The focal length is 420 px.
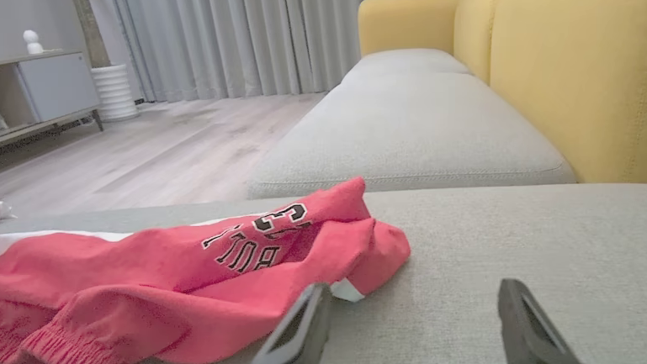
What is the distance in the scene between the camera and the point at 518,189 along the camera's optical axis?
1.492 ft

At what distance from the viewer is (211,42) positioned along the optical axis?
3.859m

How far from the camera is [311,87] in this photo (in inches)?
150.36

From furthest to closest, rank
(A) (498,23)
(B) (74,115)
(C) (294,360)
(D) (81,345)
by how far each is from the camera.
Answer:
(B) (74,115) > (A) (498,23) > (D) (81,345) > (C) (294,360)

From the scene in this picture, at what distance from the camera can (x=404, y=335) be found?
252mm

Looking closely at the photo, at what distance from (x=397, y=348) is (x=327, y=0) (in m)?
3.675

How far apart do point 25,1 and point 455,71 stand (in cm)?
281.0

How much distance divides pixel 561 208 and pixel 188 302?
35.8 centimetres

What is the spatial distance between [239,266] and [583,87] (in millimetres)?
675

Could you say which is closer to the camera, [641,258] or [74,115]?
[641,258]

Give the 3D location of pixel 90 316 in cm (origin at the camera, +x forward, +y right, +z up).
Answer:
(23.9, -12.4, -7.3)

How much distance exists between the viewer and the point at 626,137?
0.551m

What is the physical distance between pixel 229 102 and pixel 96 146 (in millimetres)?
1266

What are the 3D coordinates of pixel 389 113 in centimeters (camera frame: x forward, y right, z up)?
(93.2, 14.4, 14.8)

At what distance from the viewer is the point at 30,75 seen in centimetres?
262.4

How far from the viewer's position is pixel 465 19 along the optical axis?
2111 millimetres

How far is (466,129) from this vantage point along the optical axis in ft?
2.565

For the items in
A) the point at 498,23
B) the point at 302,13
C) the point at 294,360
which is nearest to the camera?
the point at 294,360

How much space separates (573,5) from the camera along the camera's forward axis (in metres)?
0.742

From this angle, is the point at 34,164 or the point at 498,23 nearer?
the point at 498,23

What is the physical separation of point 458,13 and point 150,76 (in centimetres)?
267.5

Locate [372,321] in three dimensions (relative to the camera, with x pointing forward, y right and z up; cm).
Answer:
(26.7, 3.1, -9.3)
